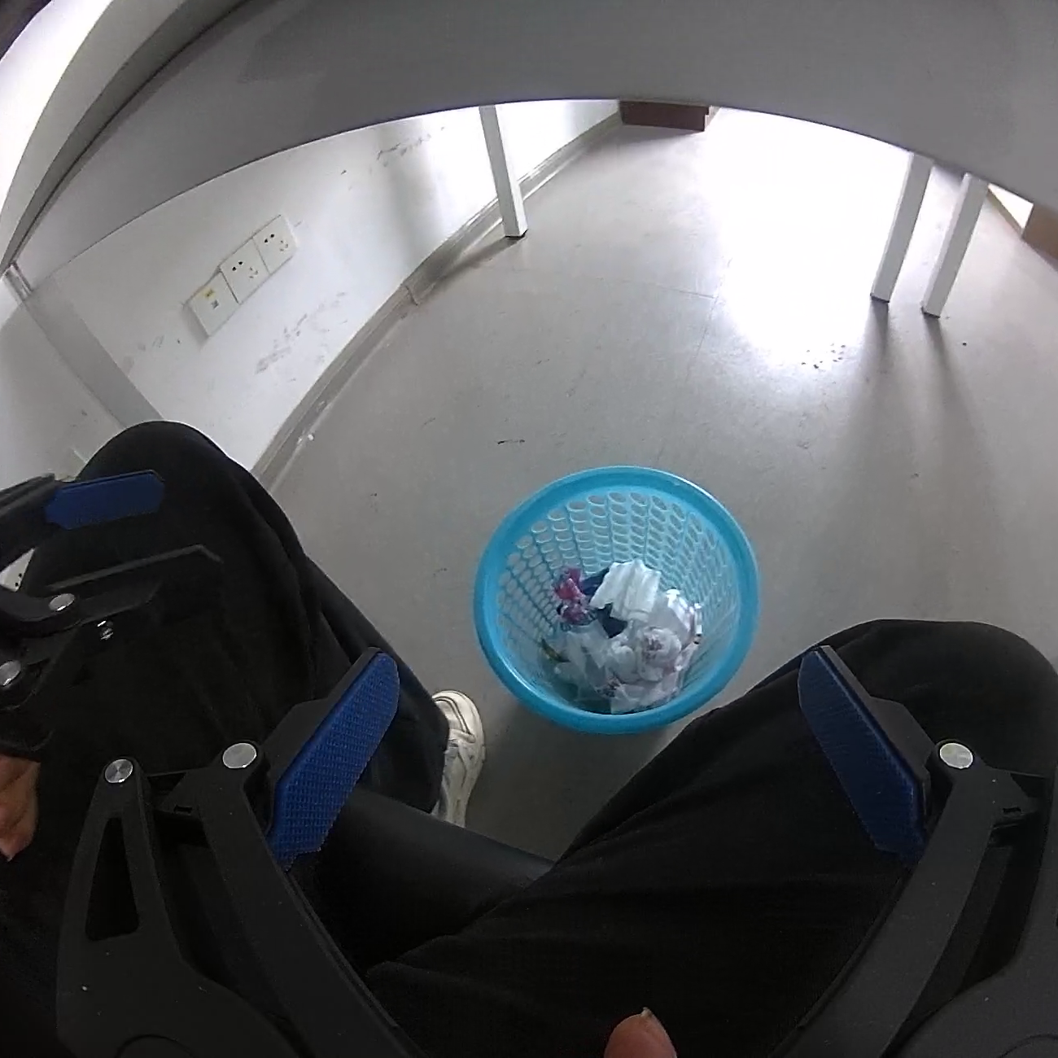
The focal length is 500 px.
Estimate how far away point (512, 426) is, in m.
0.906
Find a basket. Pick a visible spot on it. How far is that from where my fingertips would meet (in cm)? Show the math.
Where the fingertips would meet: at (602, 652), depth ≈ 12.9 cm
Basket: at (603, 516), depth ≈ 57.6 cm
Forward = object depth - fingertip depth = 57.6 - 12.9 = 44.7 cm
Right of the fingertips ≈ 0.5 cm
Down from the fingertips ≈ -3.5 cm
Distance = sqrt(forward^2 + right^2 + down^2) = sqrt(44.7^2 + 0.5^2 + (-3.5)^2) = 44.8 cm
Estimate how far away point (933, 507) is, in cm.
75.7
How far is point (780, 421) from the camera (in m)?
0.874
